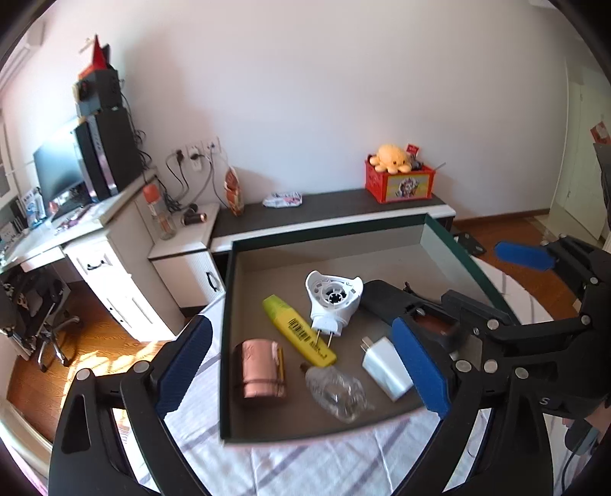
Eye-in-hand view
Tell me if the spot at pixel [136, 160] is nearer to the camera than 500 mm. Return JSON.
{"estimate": false}
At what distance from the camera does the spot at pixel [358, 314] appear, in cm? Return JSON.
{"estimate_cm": 25.3}
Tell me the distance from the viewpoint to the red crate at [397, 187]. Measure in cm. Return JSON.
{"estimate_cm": 105.4}
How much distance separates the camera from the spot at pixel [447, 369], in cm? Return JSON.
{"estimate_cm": 6.5}
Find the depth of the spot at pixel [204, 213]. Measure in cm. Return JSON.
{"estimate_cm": 102.9}
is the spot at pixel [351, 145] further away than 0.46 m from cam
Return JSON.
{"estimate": true}
